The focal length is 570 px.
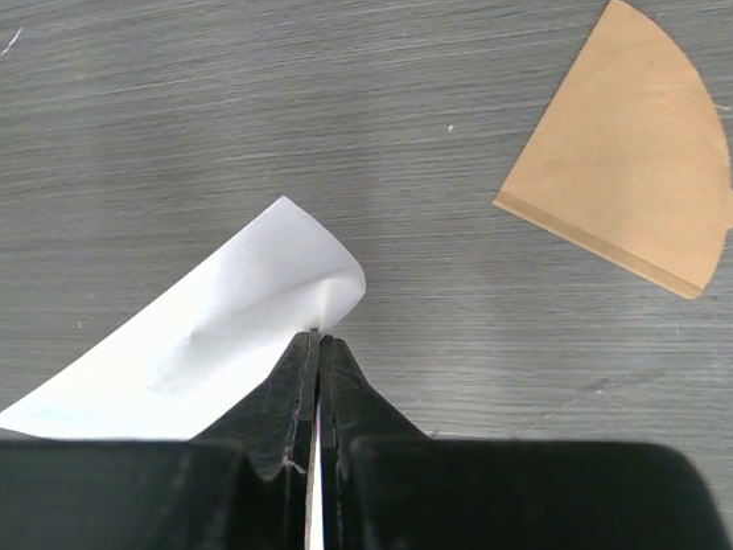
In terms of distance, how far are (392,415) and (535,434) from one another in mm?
259

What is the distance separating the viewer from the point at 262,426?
0.279 ft

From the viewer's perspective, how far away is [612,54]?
303mm

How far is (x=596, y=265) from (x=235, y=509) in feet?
1.00

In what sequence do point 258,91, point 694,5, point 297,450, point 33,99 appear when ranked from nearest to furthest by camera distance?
point 297,450, point 694,5, point 258,91, point 33,99

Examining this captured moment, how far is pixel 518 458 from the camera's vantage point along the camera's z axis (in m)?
0.03

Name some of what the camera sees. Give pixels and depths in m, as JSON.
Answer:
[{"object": "brown filter", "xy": [631, 151], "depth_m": 0.305}]

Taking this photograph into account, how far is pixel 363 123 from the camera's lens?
0.34 meters

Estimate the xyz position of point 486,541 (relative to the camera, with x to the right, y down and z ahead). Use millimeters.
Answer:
(6, 14, 31)

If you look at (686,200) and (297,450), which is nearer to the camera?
(297,450)

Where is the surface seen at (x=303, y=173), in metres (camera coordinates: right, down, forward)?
(-0.039, -0.061, 0.344)

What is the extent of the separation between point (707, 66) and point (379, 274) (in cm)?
19.7

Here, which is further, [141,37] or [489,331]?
[141,37]

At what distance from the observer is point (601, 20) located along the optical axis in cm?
30.3

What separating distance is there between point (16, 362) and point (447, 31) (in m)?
0.37

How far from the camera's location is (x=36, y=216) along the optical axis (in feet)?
1.27

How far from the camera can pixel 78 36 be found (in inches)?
14.59

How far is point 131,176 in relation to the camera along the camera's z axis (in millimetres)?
369
